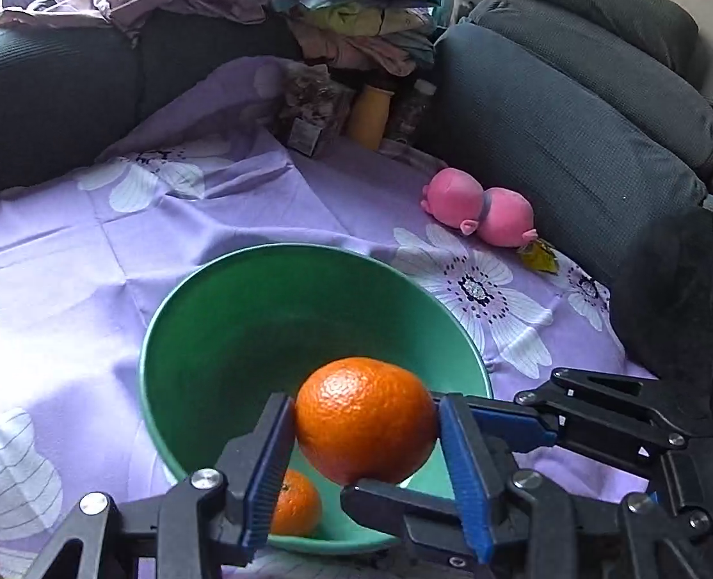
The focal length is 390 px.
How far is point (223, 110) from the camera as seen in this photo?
517mm

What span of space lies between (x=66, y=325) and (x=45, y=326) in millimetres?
21

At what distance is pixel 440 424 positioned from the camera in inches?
4.47

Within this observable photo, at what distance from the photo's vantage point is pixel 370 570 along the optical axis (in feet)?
0.569

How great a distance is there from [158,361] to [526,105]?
74.6cm

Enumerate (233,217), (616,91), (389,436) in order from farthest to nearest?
(616,91)
(233,217)
(389,436)

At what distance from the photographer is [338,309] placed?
12.07 inches

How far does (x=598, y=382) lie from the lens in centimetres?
13.9

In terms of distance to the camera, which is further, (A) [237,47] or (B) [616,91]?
(B) [616,91]

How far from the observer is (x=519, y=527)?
6.4 centimetres

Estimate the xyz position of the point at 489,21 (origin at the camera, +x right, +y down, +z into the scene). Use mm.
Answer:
(318, -668, 765)

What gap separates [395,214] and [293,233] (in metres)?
0.204

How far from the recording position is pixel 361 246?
401 millimetres

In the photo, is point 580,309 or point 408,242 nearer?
point 408,242

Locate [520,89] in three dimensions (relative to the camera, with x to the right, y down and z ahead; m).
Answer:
(0.321, -0.402, 0.661)

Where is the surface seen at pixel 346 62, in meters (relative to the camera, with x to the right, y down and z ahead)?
(-0.022, -0.413, 0.630)

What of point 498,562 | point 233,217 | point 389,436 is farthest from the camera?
point 233,217

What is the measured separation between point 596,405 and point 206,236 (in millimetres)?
337

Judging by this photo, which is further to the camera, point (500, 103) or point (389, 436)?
point (500, 103)

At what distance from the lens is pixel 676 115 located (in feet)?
1.892

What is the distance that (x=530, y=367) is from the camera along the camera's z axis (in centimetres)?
39.1

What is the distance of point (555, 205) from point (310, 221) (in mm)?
456

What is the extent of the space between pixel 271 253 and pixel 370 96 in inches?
20.26
